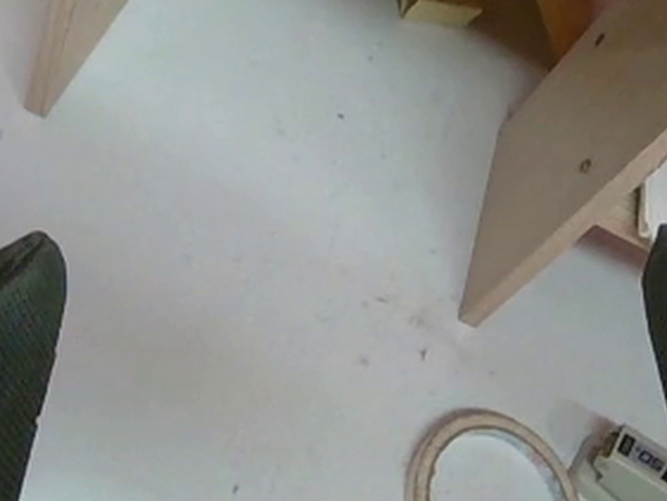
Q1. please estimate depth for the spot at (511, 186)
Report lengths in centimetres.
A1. 52.1

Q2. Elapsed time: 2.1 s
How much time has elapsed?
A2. The elapsed time is 2.1 seconds.

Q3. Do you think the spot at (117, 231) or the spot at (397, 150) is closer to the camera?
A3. spot at (117, 231)

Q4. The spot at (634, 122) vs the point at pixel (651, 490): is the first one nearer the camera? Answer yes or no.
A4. yes

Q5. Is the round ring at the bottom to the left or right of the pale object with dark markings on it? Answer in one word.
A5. Left

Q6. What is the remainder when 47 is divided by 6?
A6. The remainder is 5.

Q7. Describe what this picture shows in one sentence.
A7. Two dark gripper fingers frame a pale, slightly dirty surface with wooden boards near the top, and a tan ring and a pale device with a dark label at the bottom right.

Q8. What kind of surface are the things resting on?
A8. A whitish, slightly dirty flat surface

